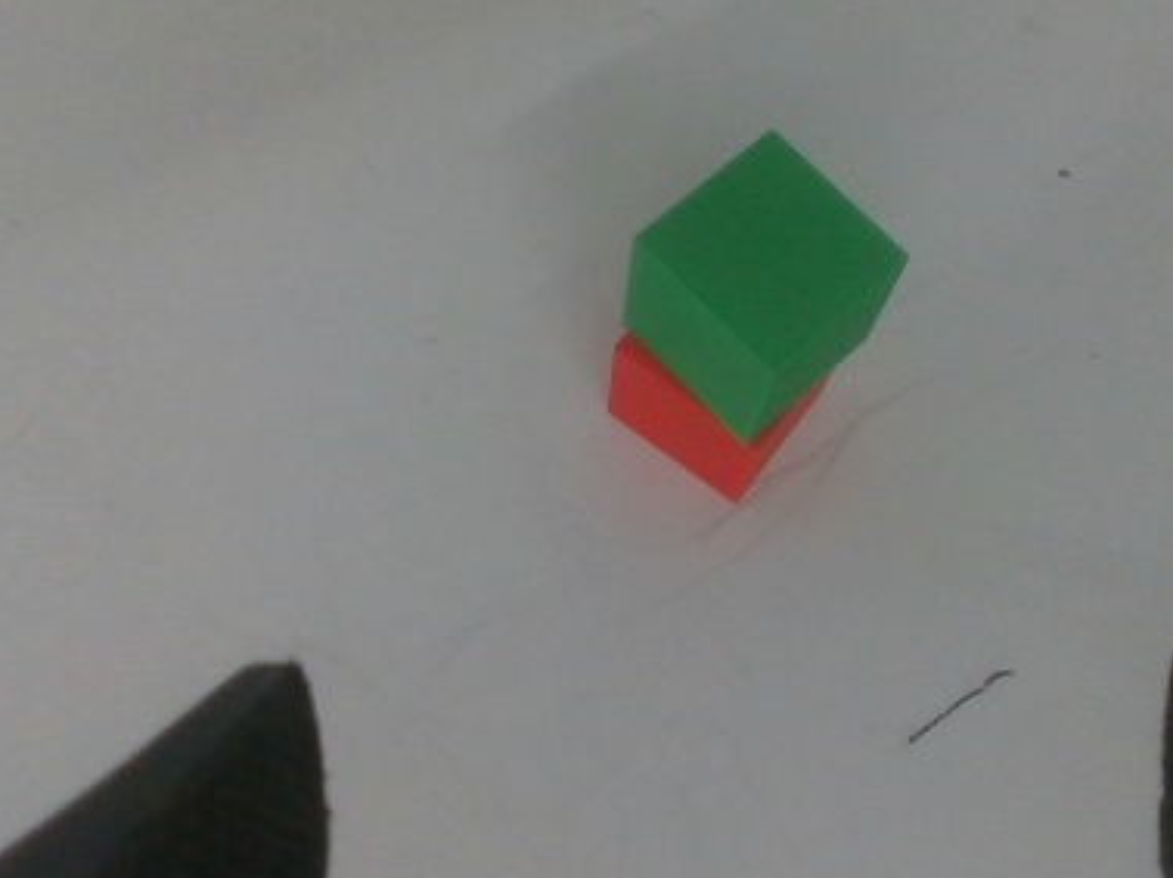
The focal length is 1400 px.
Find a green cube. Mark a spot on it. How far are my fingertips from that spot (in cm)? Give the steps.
Where the fingertips would meet: at (756, 767), depth ≈ 11.9 cm
Green cube: at (761, 265), depth ≈ 34.3 cm
Forward = object depth − fingertip depth = 34.3 − 11.9 = 22.4 cm
Right of the fingertips ≈ 0.9 cm
Down from the fingertips ≈ -6.4 cm
Distance = √(forward² + right² + down²) = √(22.4² + 0.9² + (-6.4)²) = 23.3 cm
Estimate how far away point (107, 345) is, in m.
0.433
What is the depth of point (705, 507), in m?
0.432
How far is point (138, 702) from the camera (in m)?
0.392
